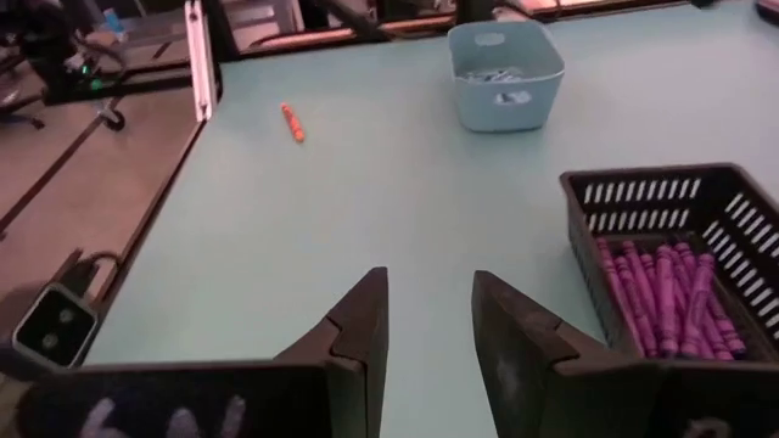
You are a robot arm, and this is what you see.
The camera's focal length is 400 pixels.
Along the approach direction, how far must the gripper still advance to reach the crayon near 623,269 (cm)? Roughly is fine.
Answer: around 13 cm
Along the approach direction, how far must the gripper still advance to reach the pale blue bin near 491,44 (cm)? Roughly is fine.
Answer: around 43 cm
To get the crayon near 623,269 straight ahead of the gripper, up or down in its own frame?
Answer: down
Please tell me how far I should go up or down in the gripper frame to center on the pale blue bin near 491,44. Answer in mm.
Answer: up by 88 mm
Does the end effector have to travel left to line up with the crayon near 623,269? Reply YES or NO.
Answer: NO
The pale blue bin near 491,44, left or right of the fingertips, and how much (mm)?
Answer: right by 106 mm
